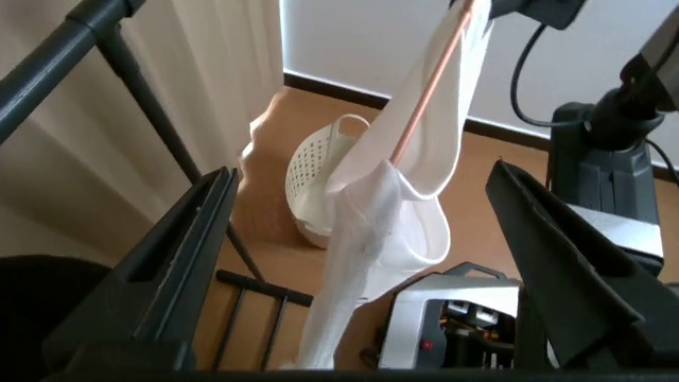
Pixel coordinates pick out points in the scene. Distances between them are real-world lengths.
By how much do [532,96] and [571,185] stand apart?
1050 mm

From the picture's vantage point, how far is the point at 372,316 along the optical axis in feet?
4.04

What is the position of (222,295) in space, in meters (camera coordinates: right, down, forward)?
(-0.427, 0.396, 1.284)

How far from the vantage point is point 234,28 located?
981mm

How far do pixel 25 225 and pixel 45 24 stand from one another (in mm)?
274

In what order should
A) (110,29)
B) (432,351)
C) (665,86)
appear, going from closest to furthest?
(110,29), (665,86), (432,351)

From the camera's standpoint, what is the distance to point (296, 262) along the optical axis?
1343 mm

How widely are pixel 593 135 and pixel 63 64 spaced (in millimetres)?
696

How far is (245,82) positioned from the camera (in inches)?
46.71

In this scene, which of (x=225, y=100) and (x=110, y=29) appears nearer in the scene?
(x=110, y=29)

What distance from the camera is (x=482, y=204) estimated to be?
1.51 metres

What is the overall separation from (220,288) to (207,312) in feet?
0.31

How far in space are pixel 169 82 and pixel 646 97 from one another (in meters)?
0.83

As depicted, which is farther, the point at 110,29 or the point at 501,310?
the point at 501,310

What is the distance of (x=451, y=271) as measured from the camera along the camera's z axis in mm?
1149

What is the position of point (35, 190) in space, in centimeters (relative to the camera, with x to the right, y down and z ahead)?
(-42.3, 0.2, 47.9)

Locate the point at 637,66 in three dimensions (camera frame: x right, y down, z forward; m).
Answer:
(0.404, -0.165, 0.459)

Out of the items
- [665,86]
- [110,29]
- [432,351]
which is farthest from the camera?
[432,351]

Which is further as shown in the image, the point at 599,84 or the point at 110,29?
the point at 599,84

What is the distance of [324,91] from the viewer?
168.4 cm

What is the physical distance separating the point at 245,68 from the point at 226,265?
0.73 meters

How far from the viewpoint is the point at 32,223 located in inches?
19.40

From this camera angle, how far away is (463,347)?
1.08 metres
